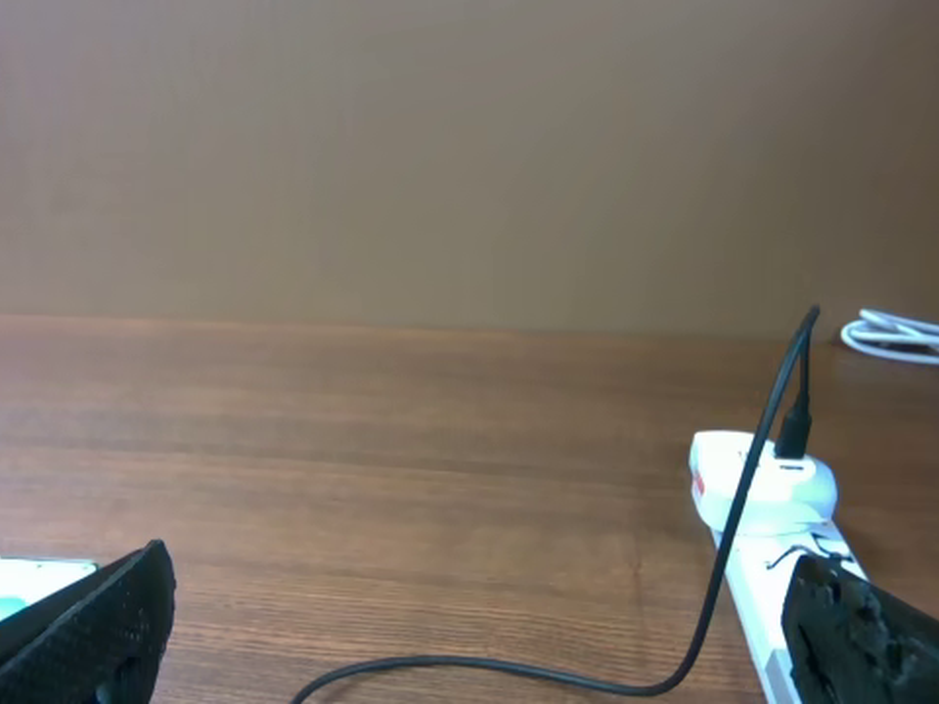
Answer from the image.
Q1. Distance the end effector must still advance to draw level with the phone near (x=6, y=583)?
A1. About 17.1 centimetres, forward only.

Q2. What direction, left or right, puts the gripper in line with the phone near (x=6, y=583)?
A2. The phone near (x=6, y=583)? left.

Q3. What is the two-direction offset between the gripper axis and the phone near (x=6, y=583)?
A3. Move 24.6 centimetres to the left and 17.3 centimetres down.

